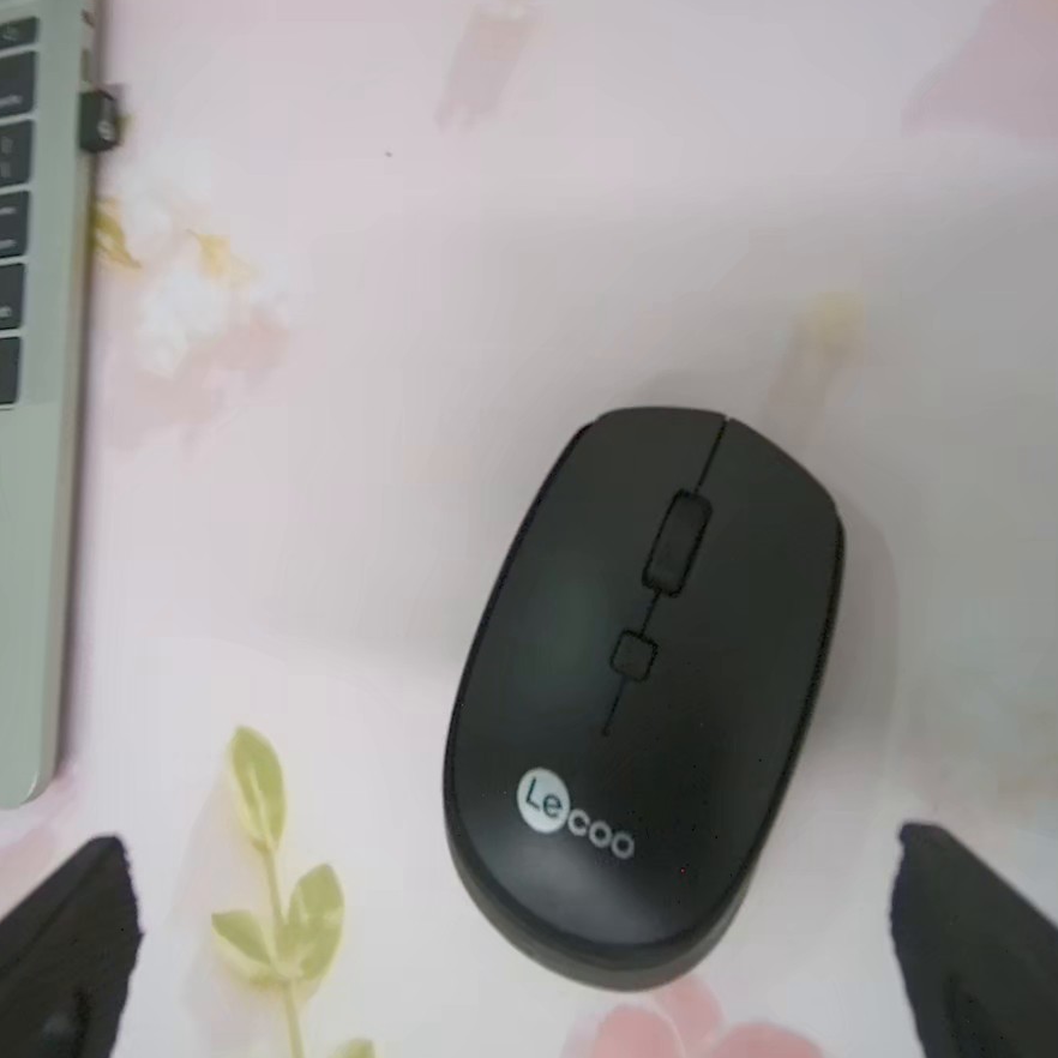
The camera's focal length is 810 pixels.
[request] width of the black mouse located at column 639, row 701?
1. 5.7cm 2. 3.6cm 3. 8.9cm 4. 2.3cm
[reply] 1
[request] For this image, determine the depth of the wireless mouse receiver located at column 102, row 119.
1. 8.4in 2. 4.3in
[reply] 1
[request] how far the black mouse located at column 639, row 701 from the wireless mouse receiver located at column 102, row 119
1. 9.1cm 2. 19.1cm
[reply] 2
